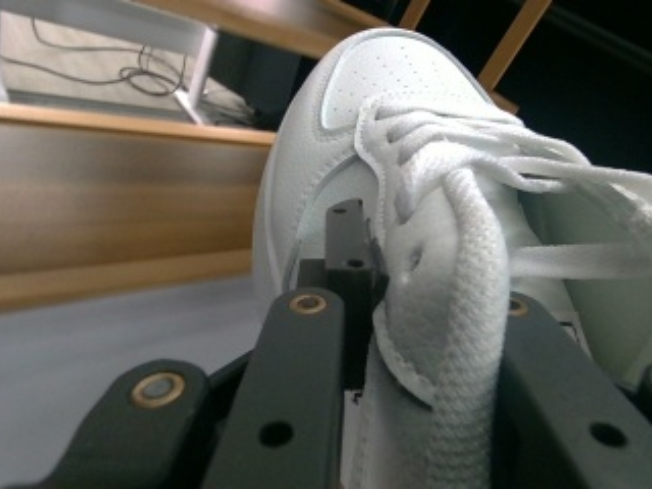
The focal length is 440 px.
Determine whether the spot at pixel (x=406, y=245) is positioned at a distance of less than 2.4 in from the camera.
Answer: No
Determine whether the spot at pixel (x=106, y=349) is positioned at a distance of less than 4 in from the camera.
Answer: No
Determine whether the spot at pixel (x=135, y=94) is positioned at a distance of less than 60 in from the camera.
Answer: No
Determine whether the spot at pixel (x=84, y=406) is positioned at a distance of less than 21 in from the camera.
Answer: Yes
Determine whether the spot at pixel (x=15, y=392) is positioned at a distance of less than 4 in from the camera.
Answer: No
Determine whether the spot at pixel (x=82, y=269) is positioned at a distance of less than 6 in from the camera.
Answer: No
